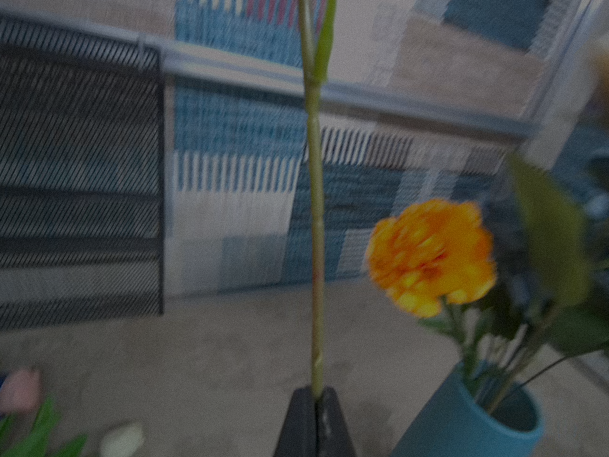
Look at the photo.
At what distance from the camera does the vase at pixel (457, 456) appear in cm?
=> 25.8cm
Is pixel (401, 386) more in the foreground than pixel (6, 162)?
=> No
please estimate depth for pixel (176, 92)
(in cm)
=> 45.3cm
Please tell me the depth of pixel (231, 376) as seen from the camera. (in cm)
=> 47.7cm
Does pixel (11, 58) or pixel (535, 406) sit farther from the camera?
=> Pixel (11, 58)
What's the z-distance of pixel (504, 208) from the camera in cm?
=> 24.3cm
